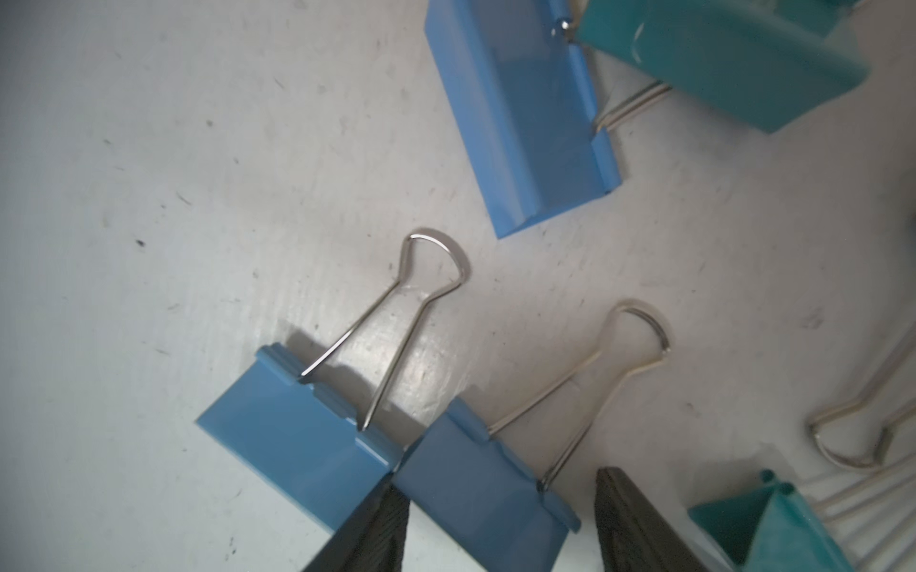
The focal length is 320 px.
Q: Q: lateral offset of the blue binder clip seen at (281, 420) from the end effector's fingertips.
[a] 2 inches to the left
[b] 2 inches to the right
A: [a]
